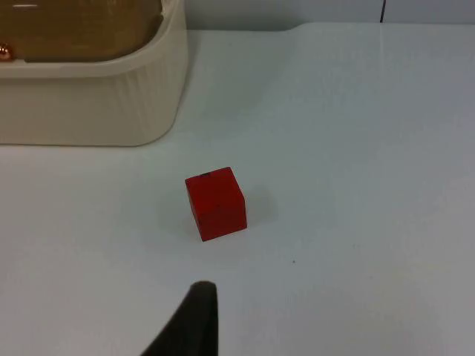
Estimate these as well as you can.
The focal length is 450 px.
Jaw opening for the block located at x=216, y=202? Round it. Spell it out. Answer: five centimetres
